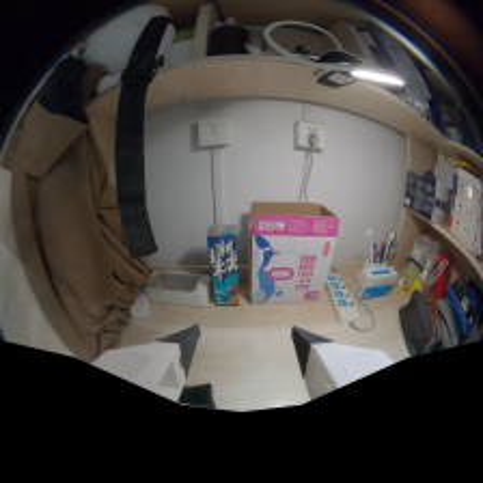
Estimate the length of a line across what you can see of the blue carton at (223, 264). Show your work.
Actual span ≈ 6.1 cm
Edges: (211, 266), (235, 264)
Span in pixels = √((235 - 211)² + (266 - 264)²) = 24 px
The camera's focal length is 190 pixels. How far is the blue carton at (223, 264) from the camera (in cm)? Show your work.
Depth = focal length × actual span / span in pixels = 190 × 6.1 / 24 = 48.3 cm
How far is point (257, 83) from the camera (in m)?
0.32
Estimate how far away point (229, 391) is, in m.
0.31
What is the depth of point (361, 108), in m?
0.35
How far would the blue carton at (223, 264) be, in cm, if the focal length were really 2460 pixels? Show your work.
Depth = focal length × actual span / span in pixels = 2460 × 6.1 / 24 = 625.2 cm
